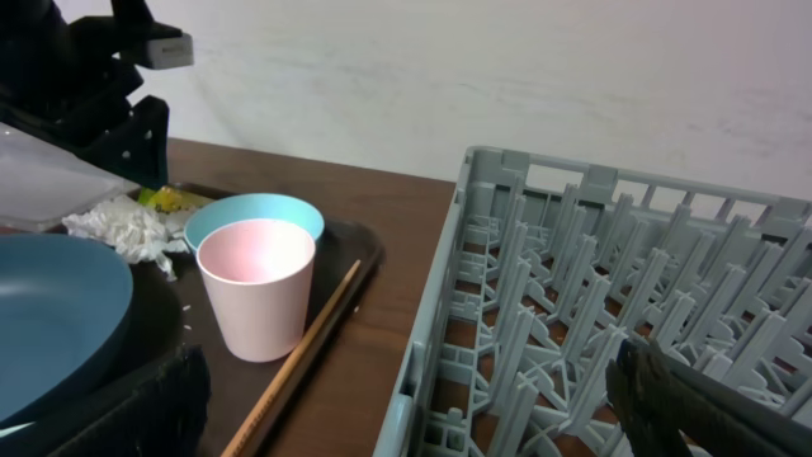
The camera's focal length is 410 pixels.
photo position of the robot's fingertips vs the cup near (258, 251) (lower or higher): Lower
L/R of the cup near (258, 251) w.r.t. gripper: Left
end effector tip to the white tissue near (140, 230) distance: 14.3 inches
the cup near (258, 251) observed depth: 12.0 inches
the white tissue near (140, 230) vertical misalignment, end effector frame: 3.4 inches down
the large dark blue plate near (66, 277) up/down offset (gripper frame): 3.9 inches down
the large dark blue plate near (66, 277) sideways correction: 10.5 inches left
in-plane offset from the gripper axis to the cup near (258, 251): 4.2 inches left, 2.8 inches down
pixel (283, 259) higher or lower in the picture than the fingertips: Higher
